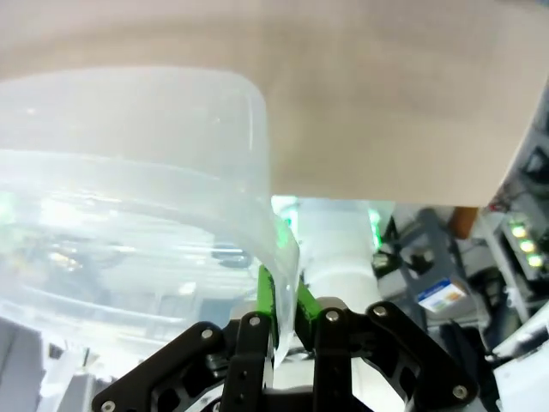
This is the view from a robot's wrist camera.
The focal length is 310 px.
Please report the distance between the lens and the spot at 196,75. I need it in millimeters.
261 millimetres
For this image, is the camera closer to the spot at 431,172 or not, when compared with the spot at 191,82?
No
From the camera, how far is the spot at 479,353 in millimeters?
1702 millimetres
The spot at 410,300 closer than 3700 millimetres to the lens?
Yes
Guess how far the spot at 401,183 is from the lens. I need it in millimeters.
351 millimetres
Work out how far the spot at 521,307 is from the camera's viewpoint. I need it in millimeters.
1055 millimetres
